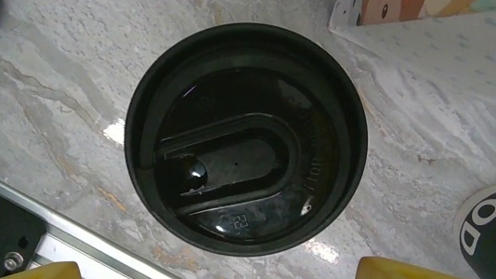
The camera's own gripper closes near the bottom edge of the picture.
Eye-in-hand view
Say how the jaws should travel, in their own frame, to arrive at the black-lidded dark cup at pixel (246, 132).
A. right 0.9 centimeters / down 2.4 centimeters / forward 3.8 centimeters
B. right 0.9 centimeters / up 2.4 centimeters / forward 3.8 centimeters
B

